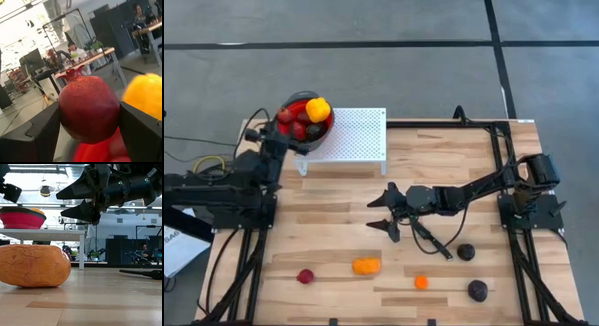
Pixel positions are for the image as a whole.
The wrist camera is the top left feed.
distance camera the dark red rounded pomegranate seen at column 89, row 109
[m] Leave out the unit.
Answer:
0.090
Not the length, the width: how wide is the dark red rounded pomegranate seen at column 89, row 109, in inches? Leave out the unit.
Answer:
1.6
